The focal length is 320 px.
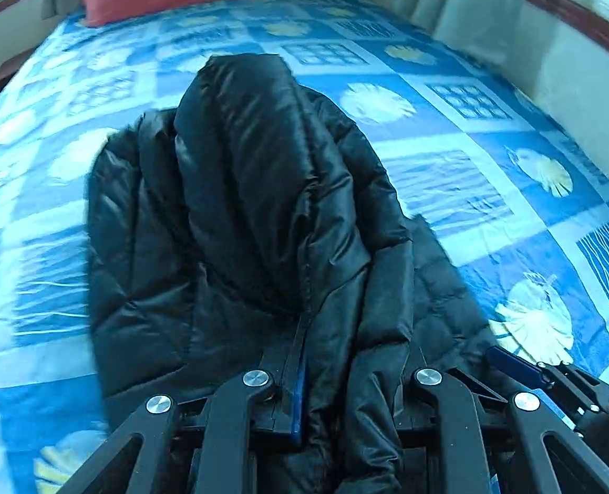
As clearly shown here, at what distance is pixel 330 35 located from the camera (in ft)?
2.349

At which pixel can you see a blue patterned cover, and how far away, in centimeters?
[471, 178], 42.0 centimeters

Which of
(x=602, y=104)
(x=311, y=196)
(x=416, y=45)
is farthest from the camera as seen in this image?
(x=416, y=45)

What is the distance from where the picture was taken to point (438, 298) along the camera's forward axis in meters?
0.259

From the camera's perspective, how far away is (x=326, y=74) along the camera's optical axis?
568 millimetres

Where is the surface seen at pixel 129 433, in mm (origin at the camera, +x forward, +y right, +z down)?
(57, -41, 42)

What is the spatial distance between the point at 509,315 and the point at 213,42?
0.816 m

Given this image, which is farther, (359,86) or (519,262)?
(359,86)

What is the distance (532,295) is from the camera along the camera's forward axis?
0.315 metres

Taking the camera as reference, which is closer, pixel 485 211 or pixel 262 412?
pixel 262 412

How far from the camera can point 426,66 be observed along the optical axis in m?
0.646

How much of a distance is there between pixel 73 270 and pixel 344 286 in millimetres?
323

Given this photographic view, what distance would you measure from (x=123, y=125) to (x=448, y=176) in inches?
20.09

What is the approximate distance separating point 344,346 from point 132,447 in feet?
0.216

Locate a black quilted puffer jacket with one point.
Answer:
(245,210)

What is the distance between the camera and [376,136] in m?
0.459

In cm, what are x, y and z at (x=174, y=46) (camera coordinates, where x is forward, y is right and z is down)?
(64.0, -33.4, -48.3)

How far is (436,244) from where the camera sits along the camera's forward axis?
11.91 inches

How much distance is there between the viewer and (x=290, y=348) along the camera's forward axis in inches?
3.73
